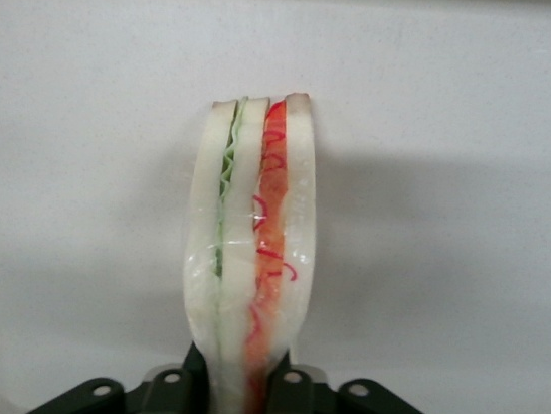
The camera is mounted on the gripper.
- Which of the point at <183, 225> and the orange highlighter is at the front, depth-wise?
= no orange highlighter in this image
- Work out how far the point at <477, 319> is from the camera's viewpoint. Answer in inches. No need to be exact.
= 9
- Is the point at <490, 201> less than 4.1 inches out from the lens? Reply YES or NO.
= NO
- Distance of the sandwich from the lens? Answer in inches. No need to be exact.
= 5
